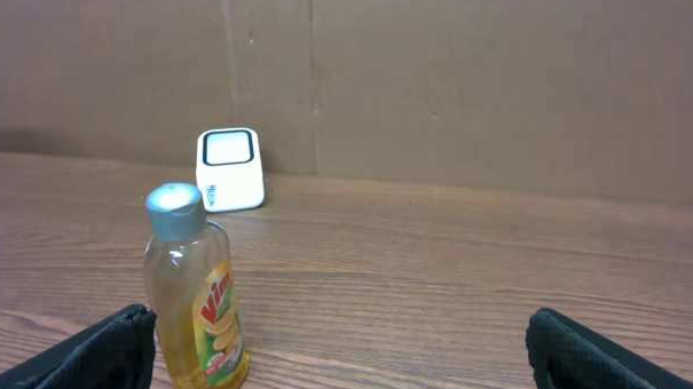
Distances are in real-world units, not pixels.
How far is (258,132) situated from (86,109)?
350 mm

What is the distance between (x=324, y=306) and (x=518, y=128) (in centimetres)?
40.3

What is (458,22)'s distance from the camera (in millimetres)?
515

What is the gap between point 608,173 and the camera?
1.846 feet

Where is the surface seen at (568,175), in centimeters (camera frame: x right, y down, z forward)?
(34.9, -3.0, 57.6)

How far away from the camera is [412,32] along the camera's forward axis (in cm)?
53.2

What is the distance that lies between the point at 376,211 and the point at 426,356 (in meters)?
0.26

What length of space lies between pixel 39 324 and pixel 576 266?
0.55 meters

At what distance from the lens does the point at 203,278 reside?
23.0 cm

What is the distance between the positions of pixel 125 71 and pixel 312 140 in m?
0.35

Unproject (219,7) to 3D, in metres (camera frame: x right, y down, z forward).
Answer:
(-0.197, -0.290, 0.570)

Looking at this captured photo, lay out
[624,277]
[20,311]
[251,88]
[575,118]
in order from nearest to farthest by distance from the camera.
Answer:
1. [20,311]
2. [624,277]
3. [575,118]
4. [251,88]

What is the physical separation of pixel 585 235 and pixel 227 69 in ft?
1.93

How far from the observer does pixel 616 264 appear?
1.389 ft

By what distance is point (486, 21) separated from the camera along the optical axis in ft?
1.67

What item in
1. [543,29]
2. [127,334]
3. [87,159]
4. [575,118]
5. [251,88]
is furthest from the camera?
[87,159]

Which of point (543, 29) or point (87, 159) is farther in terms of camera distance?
point (87, 159)

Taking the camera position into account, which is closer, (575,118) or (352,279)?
(352,279)

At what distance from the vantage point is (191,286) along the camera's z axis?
0.23 m

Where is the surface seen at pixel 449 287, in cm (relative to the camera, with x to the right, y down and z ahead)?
(10.8, 9.8, 38.9)

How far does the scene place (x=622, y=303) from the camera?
1.204 feet

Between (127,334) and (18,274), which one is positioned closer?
(127,334)

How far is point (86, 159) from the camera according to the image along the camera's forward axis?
730mm
